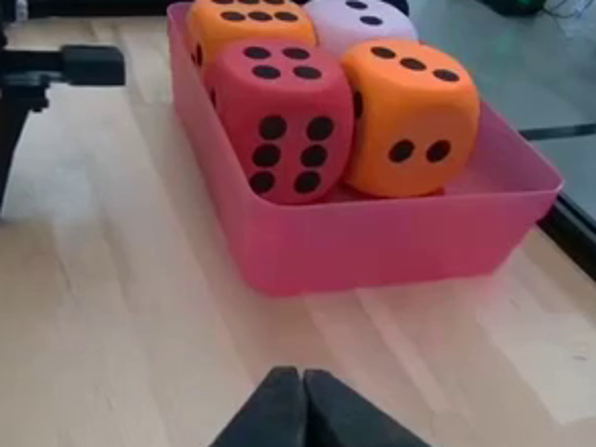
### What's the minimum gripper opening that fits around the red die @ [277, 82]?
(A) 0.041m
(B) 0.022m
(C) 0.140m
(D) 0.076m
(D)

